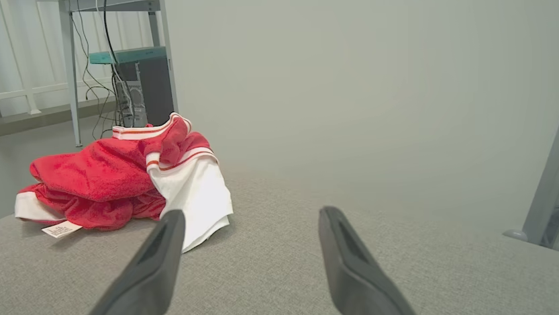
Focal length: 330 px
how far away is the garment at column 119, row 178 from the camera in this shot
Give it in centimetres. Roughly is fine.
33 centimetres

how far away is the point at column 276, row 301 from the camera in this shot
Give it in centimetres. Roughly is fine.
25 centimetres

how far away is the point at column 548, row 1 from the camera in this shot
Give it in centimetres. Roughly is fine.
51 centimetres

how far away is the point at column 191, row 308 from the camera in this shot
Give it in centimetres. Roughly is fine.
25 centimetres

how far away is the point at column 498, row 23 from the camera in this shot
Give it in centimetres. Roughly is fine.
55 centimetres

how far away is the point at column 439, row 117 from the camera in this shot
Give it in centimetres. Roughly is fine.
63 centimetres

